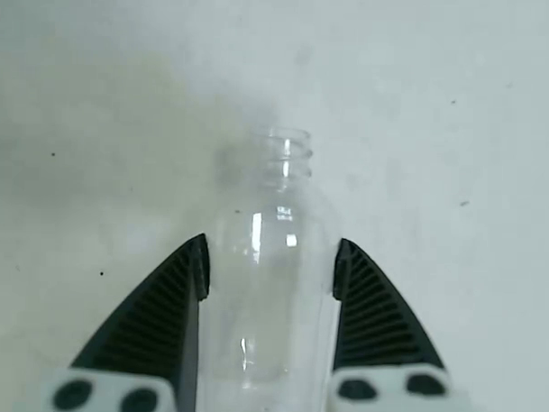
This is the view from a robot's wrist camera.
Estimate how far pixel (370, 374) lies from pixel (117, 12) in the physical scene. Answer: Approx. 12.3 cm.
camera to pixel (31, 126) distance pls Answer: Approx. 13.6 cm.
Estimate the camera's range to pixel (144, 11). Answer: Approx. 12.7 cm.
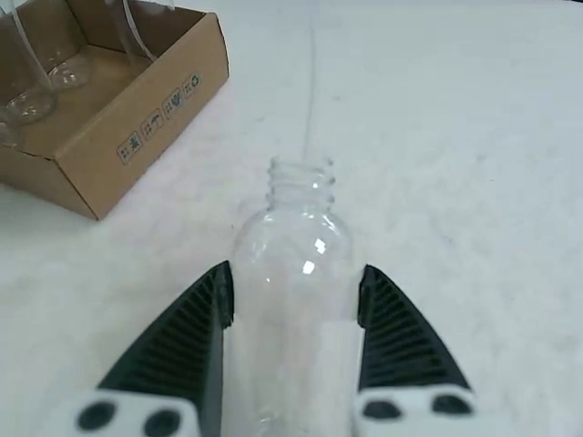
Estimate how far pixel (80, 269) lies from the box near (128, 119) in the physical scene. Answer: Approx. 8.6 cm.
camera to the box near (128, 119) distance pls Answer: Approx. 22.9 cm.
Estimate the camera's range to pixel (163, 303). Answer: Approx. 20.8 cm.
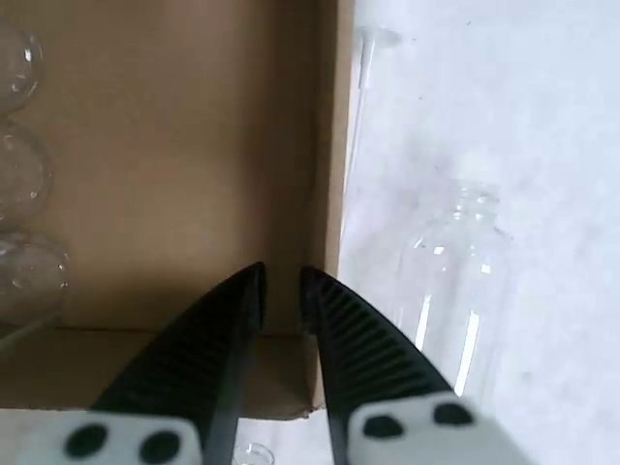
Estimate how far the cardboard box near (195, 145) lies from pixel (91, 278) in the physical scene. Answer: Approx. 6.9 cm.
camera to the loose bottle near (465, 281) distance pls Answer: Approx. 18.6 cm.
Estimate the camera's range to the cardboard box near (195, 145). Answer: Approx. 17.4 cm.
